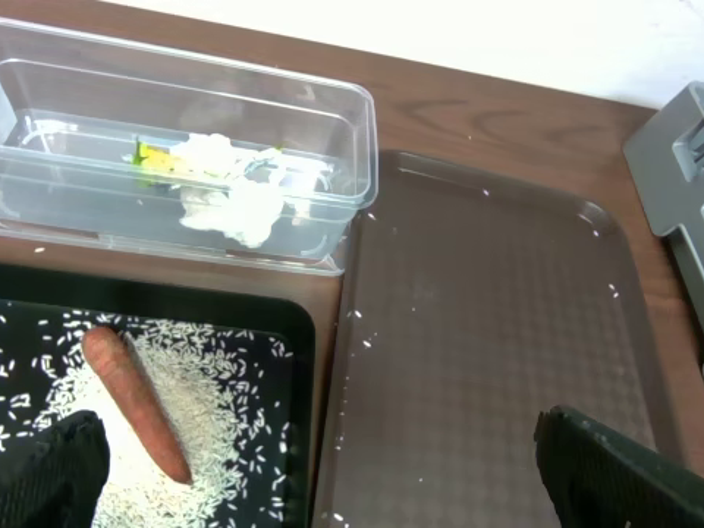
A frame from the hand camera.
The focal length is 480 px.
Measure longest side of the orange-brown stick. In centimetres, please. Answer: About 12.3 cm
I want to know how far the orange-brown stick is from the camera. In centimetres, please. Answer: About 31.8 cm
